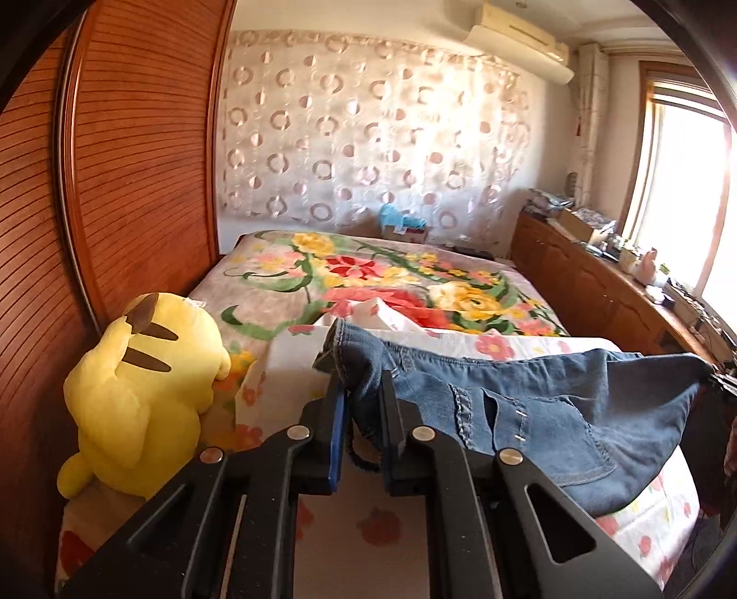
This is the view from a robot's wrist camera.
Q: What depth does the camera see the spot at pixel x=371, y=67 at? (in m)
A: 1.31
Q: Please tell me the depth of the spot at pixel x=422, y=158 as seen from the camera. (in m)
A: 1.69
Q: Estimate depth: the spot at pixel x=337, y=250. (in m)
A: 1.20
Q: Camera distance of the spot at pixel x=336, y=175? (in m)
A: 1.72
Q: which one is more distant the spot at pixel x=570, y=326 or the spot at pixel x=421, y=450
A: spot at pixel x=570, y=326
